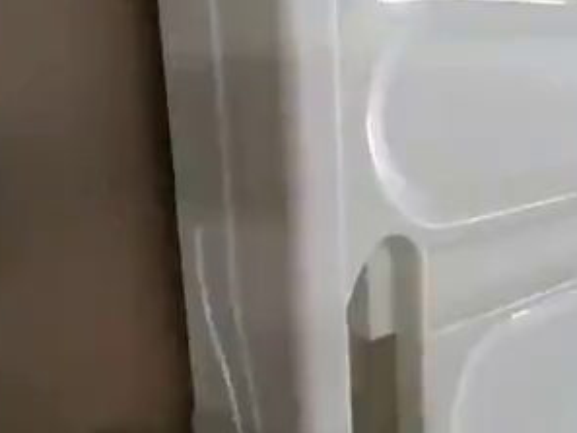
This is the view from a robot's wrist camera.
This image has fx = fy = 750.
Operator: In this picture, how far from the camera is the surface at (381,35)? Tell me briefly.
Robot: The camera is 16.5cm from the surface at (381,35).
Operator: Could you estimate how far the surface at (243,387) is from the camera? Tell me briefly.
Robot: About 16.0cm from the camera.
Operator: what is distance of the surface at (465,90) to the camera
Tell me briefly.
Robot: The surface at (465,90) sits about 18.3cm away.
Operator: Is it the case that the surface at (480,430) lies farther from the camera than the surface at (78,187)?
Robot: yep
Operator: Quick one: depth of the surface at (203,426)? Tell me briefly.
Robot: I'd estimate 17.5cm.
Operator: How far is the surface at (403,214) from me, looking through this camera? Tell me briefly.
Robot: I'd estimate 17.5cm.
